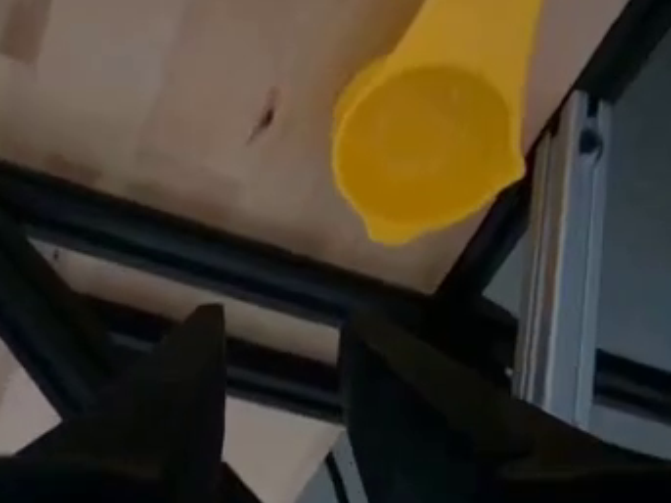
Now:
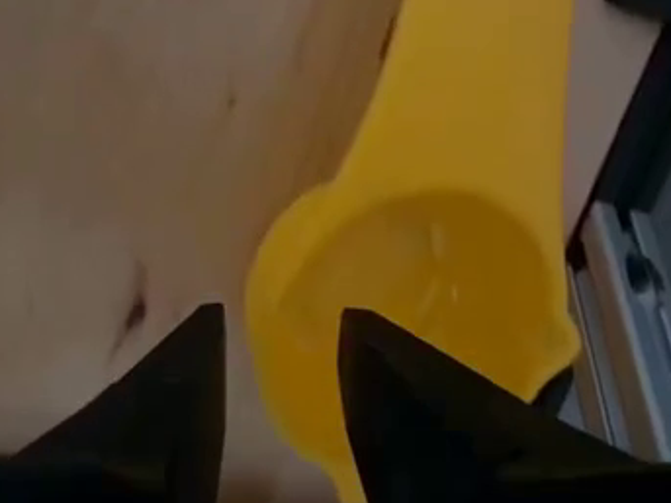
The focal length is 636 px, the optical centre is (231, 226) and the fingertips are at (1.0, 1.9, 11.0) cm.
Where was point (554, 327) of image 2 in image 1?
[510, 162]
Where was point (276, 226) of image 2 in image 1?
[358, 76]
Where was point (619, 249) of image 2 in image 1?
[579, 125]
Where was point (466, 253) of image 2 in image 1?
[467, 109]
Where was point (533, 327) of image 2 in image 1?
[497, 160]
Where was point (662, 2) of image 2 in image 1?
out of view
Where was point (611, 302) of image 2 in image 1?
[563, 158]
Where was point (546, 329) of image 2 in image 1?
[505, 163]
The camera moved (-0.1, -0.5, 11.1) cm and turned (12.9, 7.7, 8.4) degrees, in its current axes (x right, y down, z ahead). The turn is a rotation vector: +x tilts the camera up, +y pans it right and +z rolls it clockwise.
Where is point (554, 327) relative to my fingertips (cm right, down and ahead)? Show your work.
Match in image 1: (510, 162)
Lens distortion: small
With the camera's turn undone = (510, 162) rotated by (-12.9, -7.7, -8.4) degrees = (411, 273)
Disparity in x = 411 - 554 = -143 px
Pixels from centre = 411 - 231 = 180 px
Depth = (focal length · move right - pixels from centre · move ahead) / disparity = (636 · (-0.1) - 180 · 11.1) / (-143) = (-63.6 - 1998) / (-143) = -2061.6 / (-143) = 14.4 cm
Right of the camera = (x - centre x) · depth / focal length = (554 - 231) · 14.4 / 636 = 7.3 cm
Down from the camera = (y - centre y) · depth / focal length = (327 - 226) · 14.4 / 636 = 2.3 cm
From the fingertips = (right, down, depth) - fingertips = (7.3, 2.3, 14.4) - (1.0, 1.9, 11.0) = (6.3, 0.4, 3.4) cm
If I closed now, would that point be between the fingertips? no
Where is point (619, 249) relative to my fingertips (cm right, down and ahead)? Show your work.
Match in image 1: (579, 125)
Lens distortion: small
With the camera's turn undone = (579, 125) rotated by (-12.9, -7.7, -8.4) degrees = (463, 230)
Disparity in x = 463 - 619 = -156 px
Pixels from centre = 463 - 231 = 232 px
Depth = (focal length · move right - pixels from centre · move ahead) / disparity = (636 · (-0.1) - 232 · 11.1) / (-156) = (-63.6 - 2575.2) / (-156) = -2638.8 / (-156) = 16.9 cm
Right of the camera = (x - centre x) · depth / focal length = (619 - 231) · 16.9 / 636 = 10.3 cm
Down from the camera = (y - centre y) · depth / focal length = (249 - 226) · 16.9 / 636 = 0.6 cm
From the fingertips = (right, down, depth) - fingertips = (10.3, 0.6, 16.9) - (1.0, 1.9, 11.0) = (9.3, -1.3, 5.9) cm
If I closed now, would that point be between the fingertips? no
